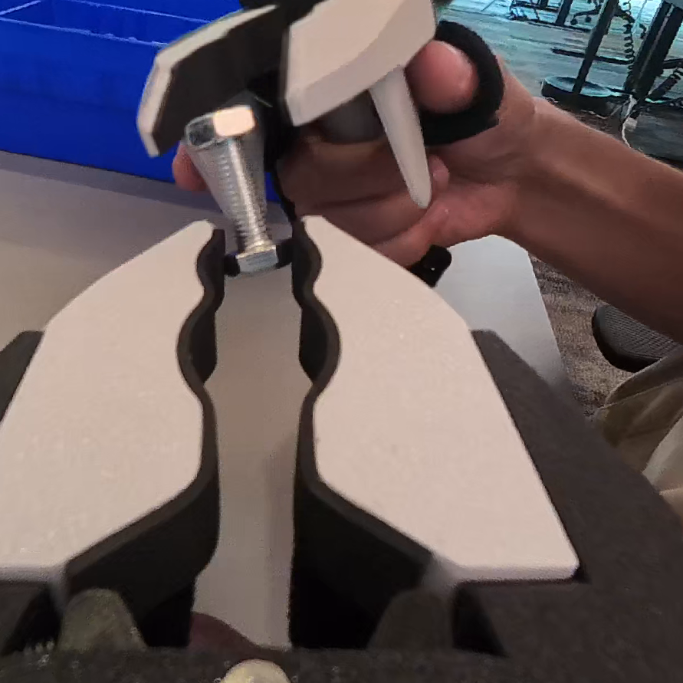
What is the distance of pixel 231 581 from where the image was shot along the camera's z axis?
0.721 feet

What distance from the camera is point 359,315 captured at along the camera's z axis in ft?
0.33

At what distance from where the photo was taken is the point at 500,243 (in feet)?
1.50

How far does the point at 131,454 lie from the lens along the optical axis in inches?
2.92

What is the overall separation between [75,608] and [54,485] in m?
0.02

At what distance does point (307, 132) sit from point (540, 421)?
0.519 feet

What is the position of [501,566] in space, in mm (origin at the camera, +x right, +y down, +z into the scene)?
(16, 22, 69)

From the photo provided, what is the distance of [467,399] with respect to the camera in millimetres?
87

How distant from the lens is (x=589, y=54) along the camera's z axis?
3.44 meters

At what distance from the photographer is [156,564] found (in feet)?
0.23

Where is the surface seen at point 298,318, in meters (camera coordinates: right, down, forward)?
(-0.026, -0.015, 0.342)

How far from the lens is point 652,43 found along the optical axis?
3308mm

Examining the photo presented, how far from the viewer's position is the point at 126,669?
0.05 metres

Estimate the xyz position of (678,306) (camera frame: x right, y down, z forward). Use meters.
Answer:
(0.164, -0.021, 0.331)
